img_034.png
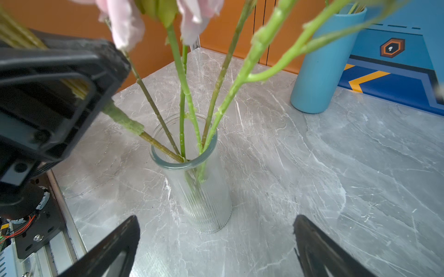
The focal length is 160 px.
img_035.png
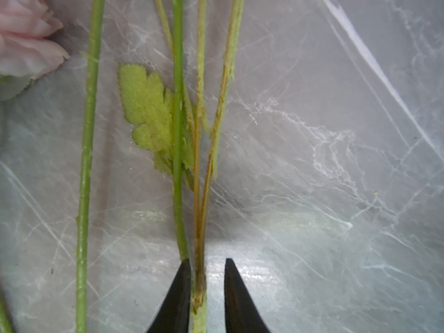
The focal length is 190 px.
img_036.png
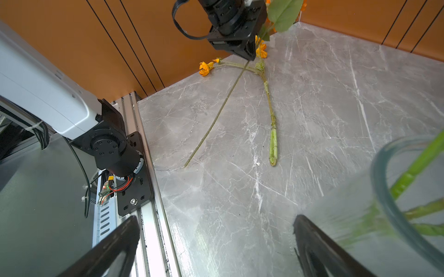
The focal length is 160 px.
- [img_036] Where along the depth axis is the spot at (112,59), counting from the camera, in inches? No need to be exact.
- 19 inches.
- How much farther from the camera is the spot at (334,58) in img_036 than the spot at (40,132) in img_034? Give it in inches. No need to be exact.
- 14 inches.
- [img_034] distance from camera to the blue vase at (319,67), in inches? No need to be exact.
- 14 inches.
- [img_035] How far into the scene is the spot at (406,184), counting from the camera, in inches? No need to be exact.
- 5 inches.
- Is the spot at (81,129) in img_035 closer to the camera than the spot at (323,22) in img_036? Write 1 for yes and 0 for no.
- 1
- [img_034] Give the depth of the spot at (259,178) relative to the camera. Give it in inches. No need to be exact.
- 13 inches.
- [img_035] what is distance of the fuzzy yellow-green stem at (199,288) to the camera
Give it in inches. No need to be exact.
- 5 inches.
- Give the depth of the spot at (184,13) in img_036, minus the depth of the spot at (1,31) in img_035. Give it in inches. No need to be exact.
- 17 inches.
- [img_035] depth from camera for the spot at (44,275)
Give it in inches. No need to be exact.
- 5 inches.
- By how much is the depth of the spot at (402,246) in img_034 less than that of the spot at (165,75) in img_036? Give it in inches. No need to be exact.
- 14 inches.
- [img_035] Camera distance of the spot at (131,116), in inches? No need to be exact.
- 4 inches.
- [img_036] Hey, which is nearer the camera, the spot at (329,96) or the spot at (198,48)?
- The spot at (329,96).
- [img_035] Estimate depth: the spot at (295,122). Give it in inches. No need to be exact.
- 5 inches.
